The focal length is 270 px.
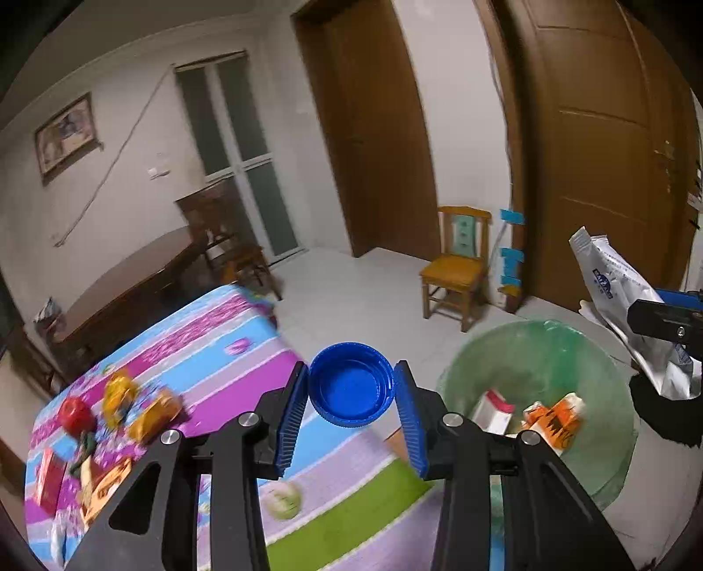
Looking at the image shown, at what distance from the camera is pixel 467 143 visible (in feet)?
3.045

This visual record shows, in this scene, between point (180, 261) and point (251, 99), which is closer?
point (180, 261)

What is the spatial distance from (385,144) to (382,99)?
29.7cm

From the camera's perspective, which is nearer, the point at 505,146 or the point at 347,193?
the point at 505,146

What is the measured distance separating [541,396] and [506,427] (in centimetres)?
8.3

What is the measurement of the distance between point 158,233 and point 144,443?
1.893 meters

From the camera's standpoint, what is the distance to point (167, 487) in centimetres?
4.3

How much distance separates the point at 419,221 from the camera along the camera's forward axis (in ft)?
5.252

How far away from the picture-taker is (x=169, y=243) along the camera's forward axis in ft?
3.969

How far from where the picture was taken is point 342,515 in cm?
16.0

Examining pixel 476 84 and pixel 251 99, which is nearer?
pixel 476 84

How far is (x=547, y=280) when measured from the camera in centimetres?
110.0

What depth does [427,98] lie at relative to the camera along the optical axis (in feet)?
3.043

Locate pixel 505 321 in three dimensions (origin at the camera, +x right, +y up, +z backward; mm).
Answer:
(746, -112, -1136)

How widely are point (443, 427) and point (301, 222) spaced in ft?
7.784

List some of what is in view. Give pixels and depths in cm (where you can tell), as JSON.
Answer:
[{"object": "bag", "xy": [624, 299]}, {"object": "blue plastic bottle cap", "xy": [350, 384], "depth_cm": 11.7}, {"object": "striped tablecloth", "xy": [211, 352], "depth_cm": 36.7}, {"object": "red box", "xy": [48, 479]}, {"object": "yellow wooden chair", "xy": [457, 268], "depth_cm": 115.4}, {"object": "bin", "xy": [527, 365], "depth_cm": 31.0}]

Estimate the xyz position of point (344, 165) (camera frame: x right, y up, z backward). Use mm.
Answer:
(-39, 913, -1696)

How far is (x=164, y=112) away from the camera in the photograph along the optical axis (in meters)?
1.259
